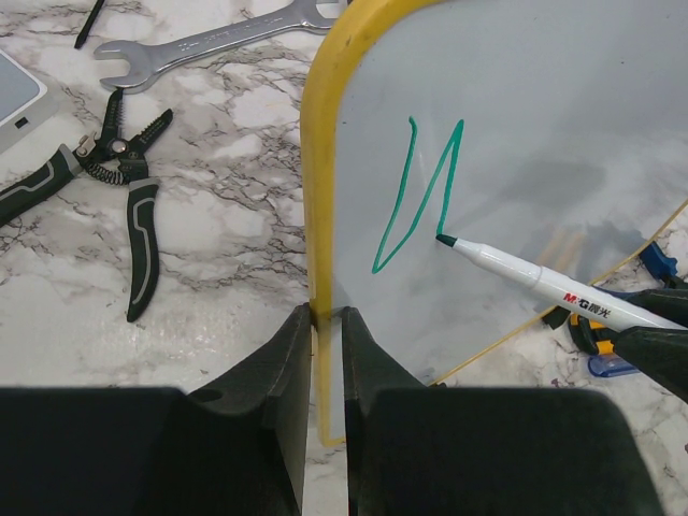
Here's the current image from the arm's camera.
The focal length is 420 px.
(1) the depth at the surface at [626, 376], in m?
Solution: 0.390 meters from the camera.
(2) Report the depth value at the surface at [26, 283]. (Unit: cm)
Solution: 27.8 centimeters, roughly.
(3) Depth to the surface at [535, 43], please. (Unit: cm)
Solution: Depth: 9.9 centimeters.
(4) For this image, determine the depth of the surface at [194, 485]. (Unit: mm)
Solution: I'd say 46 millimeters.
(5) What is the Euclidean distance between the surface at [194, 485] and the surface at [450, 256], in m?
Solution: Around 0.129 meters, point to point.
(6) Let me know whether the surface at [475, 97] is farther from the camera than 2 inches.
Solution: Yes
